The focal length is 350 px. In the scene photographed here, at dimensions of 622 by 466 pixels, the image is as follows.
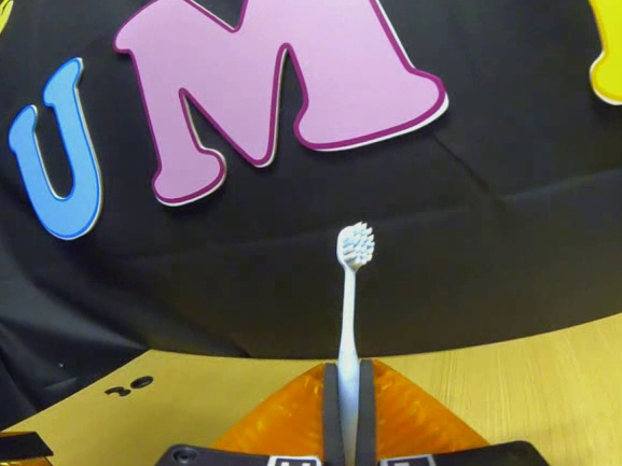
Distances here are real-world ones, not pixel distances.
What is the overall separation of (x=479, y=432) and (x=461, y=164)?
297mm

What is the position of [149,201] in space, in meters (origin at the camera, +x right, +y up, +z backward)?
(-0.218, 0.044, -0.428)

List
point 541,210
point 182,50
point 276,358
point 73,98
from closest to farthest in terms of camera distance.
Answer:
1. point 541,210
2. point 182,50
3. point 73,98
4. point 276,358

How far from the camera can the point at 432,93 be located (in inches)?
10.56

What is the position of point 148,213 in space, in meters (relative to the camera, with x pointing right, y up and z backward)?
(-0.224, 0.027, -0.439)

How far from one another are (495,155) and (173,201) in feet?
1.20

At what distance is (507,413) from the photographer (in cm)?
26.0

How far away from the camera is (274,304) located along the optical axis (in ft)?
1.49

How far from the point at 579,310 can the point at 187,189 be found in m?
0.50

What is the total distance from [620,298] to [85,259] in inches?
33.58

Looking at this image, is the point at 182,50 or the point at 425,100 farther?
the point at 182,50

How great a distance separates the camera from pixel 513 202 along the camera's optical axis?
28.8cm

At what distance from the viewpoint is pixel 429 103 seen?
0.897 ft

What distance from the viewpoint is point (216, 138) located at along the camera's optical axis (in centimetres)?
35.3

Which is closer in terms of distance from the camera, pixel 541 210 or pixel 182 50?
pixel 541 210

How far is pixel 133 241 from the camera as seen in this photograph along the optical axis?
479 millimetres

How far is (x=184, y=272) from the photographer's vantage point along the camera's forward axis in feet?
1.57
